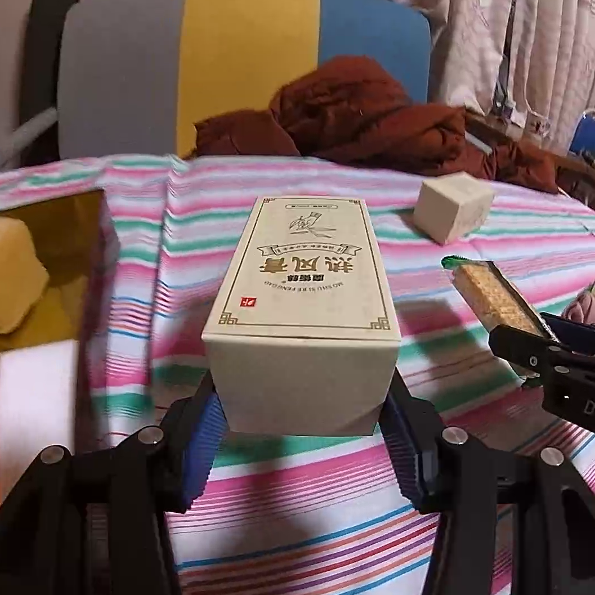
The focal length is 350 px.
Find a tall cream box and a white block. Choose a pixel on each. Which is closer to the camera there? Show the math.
Tall cream box: pixel (300, 336), depth ≈ 9.0 cm
White block: pixel (453, 204), depth ≈ 31.3 cm
Depths: 9.0 < 31.3
Closer to the camera: tall cream box
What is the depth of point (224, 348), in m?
0.09
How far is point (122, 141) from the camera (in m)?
0.82
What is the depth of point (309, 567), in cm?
11.0
